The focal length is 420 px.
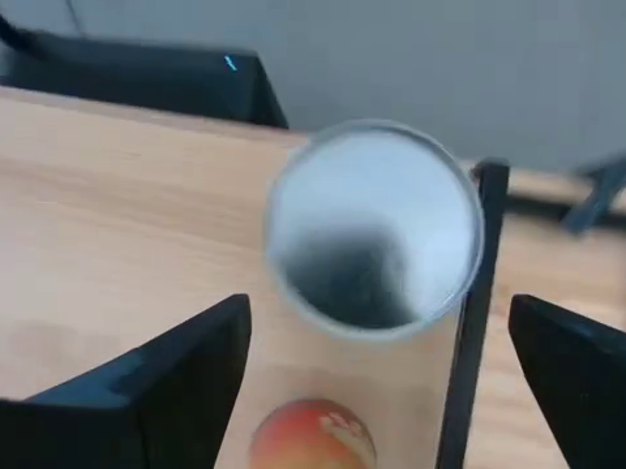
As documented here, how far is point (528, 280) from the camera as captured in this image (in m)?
0.360

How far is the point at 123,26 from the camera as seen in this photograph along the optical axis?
129.9 cm

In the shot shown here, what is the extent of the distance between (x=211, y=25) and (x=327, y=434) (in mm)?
1313

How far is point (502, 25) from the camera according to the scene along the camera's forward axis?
1179 millimetres

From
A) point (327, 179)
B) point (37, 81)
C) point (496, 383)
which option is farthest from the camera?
point (37, 81)

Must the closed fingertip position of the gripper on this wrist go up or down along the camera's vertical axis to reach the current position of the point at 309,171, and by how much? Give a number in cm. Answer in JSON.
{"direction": "up", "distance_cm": 4.3}

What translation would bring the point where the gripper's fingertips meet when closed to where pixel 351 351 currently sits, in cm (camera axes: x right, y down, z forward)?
(0.1, 4.3, 11.9)

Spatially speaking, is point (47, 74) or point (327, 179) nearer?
point (327, 179)

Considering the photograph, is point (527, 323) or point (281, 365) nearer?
point (527, 323)

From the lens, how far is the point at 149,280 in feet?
0.795

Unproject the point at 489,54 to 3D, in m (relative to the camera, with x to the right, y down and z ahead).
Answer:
(0.506, -0.516, 1.173)

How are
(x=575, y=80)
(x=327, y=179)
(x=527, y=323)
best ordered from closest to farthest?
(x=527, y=323), (x=327, y=179), (x=575, y=80)

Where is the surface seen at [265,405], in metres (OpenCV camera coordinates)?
(-0.025, 0.092, 0.229)

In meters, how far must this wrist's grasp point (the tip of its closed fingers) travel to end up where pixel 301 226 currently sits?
0.064

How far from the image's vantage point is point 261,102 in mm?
776

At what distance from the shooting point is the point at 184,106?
0.744m

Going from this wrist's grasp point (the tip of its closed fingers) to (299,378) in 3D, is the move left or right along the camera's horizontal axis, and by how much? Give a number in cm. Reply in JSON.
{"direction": "left", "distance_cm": 2.7}

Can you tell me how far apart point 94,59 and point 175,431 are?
0.858 meters

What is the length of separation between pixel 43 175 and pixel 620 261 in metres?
0.442

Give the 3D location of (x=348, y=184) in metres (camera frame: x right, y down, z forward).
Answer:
(0.014, -0.019, 0.161)

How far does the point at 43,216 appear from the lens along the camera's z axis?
0.829ft

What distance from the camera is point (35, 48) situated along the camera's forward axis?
783 mm

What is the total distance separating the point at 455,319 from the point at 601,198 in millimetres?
197

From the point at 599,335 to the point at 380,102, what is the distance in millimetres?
1190

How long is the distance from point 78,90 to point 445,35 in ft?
3.115

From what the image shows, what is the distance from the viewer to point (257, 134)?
24.8cm

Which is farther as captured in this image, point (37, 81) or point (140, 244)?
point (37, 81)
